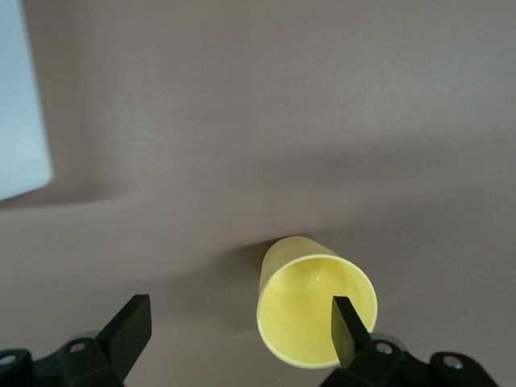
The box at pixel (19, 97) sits 23.8 centimeters from the gripper's fingertips.
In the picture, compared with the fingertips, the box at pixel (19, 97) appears higher.
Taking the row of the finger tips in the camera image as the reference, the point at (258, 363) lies below it.
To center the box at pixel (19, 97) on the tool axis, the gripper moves 17.7 centimeters left and 13.2 centimeters up.
